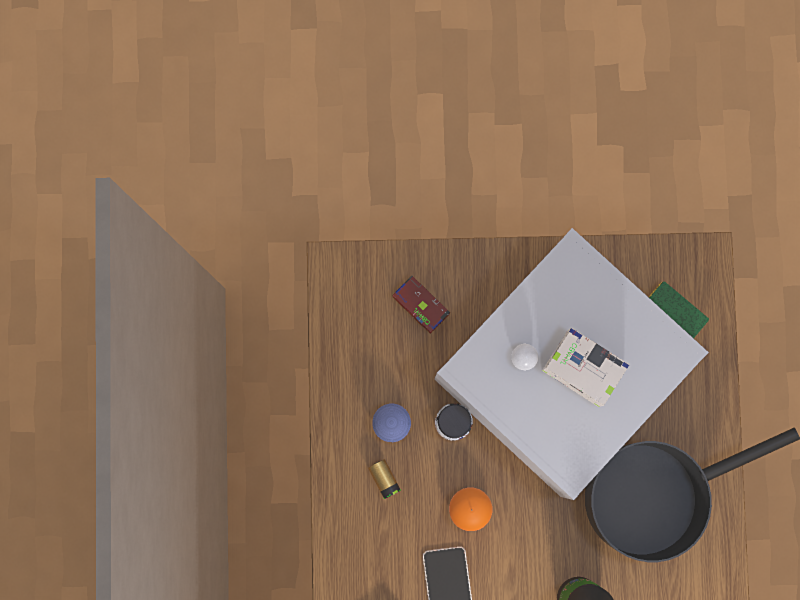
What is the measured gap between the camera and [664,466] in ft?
8.45

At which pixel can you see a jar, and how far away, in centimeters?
(453,421), 249.1 centimeters

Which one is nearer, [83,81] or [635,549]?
[635,549]

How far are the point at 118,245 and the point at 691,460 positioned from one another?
1.02 metres

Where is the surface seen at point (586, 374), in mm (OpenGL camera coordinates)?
(294, -117, -2332)

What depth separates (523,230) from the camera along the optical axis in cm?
340.6

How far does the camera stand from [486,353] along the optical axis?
2.40 meters

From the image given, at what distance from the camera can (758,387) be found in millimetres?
3368

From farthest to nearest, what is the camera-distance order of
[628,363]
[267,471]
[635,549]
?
[267,471] > [635,549] > [628,363]

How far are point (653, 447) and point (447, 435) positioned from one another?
0.37 m

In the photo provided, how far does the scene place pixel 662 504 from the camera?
256.7cm

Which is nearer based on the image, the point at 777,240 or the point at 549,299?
the point at 549,299

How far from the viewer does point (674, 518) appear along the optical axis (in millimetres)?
2565

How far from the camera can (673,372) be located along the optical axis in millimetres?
2397

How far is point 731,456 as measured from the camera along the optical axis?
246.4 cm

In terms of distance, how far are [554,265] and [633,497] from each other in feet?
1.49

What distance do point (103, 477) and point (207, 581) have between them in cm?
101.7

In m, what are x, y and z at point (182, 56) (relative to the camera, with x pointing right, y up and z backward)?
(-0.507, 0.567, -3.450)

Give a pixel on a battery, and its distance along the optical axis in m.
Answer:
(384, 479), 2.543 m
